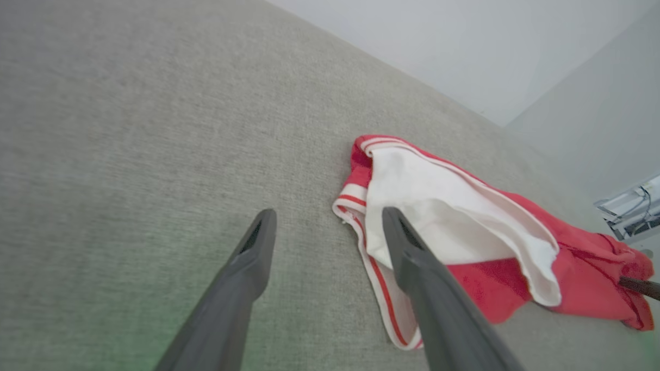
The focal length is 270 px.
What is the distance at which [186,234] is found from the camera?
0.403 ft

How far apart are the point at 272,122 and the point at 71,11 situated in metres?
0.147

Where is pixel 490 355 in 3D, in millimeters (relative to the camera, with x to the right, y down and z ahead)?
(33, 35, 55)

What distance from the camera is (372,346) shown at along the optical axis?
140mm

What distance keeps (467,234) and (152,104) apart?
0.193 meters

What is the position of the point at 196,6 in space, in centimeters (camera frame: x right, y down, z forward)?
(-11.6, -15.7, 22.2)

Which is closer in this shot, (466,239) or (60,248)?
(60,248)

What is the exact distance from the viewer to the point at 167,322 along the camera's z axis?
105mm

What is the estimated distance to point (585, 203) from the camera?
44.5 cm

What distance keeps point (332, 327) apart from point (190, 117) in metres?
0.139

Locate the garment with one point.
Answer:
(505, 281)

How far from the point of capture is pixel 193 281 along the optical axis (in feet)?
0.379

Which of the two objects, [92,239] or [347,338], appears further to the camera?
[347,338]

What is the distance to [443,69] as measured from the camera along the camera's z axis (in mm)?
600

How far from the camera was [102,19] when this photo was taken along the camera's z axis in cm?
16.6

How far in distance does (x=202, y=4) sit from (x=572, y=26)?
2.393ft

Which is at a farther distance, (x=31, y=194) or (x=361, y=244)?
(x=361, y=244)

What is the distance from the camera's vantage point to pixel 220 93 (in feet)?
0.573
